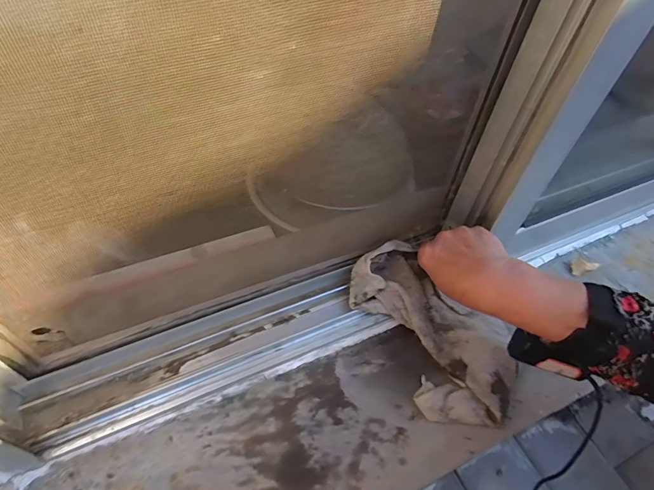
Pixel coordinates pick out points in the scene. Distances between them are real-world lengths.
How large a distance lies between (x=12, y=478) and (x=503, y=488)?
142.5 cm

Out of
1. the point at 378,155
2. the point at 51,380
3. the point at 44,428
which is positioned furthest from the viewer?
the point at 378,155

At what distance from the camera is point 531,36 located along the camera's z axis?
31.5 cm

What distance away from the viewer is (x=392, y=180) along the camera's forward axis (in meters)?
0.83

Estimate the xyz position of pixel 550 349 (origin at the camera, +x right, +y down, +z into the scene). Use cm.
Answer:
(21.1, 9.8, 38.0)

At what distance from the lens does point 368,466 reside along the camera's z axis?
1.272 feet

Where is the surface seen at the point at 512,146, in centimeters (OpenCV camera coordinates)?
(17.1, -9.0, 37.2)

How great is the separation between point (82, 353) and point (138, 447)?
108 mm

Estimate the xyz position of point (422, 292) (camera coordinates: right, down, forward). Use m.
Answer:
(0.111, 0.055, 0.470)

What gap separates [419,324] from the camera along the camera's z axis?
17.77 inches

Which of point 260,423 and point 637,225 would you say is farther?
point 637,225

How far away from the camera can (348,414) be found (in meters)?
0.42

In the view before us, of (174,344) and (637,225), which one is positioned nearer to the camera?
(174,344)

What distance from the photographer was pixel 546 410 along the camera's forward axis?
0.43 meters

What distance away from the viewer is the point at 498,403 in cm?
41.1

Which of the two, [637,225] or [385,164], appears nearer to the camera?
[637,225]

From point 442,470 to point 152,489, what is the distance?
27.1 centimetres

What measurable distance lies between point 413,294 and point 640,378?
0.21 m

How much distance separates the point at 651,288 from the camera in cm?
54.6

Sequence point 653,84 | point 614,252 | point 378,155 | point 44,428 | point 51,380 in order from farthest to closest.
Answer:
point 653,84 → point 378,155 → point 614,252 → point 51,380 → point 44,428

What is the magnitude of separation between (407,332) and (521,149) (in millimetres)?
229

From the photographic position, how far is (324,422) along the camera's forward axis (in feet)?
1.34

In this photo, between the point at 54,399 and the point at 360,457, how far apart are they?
298 mm
